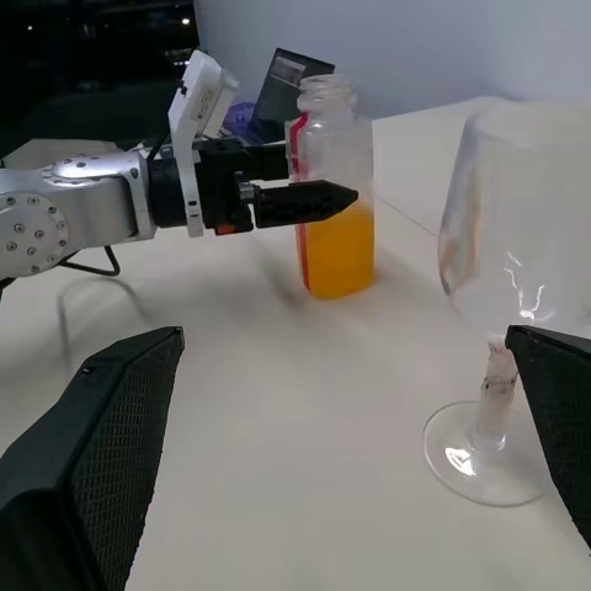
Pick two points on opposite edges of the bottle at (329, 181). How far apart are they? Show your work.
Real size ≈ 16.3 cm
Opposite edges: (328, 75), (332, 298)
Size in the image = √((332 - 328)² + (298 - 75)²) = 223 px
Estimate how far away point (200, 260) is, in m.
0.442
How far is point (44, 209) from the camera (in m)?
0.294
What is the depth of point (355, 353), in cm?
33.0
